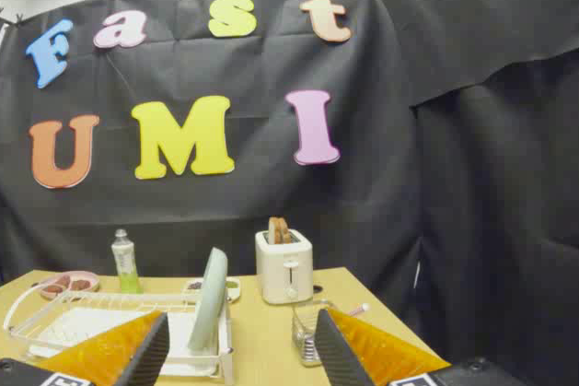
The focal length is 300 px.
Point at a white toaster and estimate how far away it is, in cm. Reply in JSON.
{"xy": [283, 266], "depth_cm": 67.2}
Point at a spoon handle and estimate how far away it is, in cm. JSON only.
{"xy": [366, 307], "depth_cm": 58.1}
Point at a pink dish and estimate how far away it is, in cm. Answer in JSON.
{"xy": [67, 284], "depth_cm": 76.0}
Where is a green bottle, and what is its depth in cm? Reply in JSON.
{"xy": [125, 263], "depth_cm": 74.4}
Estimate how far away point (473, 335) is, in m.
0.599
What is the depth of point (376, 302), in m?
0.598
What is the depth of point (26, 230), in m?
0.952
